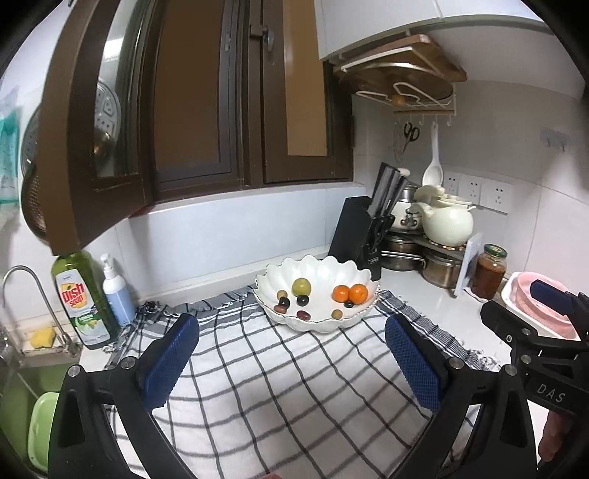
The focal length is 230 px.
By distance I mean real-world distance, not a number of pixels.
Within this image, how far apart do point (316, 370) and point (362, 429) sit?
138 millimetres

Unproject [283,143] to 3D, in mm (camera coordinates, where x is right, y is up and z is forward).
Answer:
(-25, 318, 618)

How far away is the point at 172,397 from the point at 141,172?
1.456ft

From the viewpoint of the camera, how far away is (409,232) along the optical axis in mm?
618

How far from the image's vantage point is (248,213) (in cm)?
56.8

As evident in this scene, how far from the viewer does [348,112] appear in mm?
694

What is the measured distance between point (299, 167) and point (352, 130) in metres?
0.271

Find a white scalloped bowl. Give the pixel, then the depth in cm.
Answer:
(363, 278), 54.2 cm

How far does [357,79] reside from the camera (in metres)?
0.461

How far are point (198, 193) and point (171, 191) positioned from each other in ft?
0.283

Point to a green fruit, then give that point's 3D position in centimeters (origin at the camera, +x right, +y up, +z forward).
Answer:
(301, 286), at (2.2, -8.5, 53.9)

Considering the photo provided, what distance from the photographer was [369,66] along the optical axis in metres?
0.365

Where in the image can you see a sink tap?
(48, 303)

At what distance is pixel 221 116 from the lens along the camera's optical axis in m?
0.571

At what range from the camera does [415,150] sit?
599 mm

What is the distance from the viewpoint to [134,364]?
0.063 metres

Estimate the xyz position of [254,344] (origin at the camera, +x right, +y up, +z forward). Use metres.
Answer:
(-0.073, -0.184, 0.413)

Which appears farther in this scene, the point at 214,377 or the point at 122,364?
the point at 214,377

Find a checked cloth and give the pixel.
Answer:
(280, 383)

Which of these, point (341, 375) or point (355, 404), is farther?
point (341, 375)

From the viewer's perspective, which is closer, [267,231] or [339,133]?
[267,231]
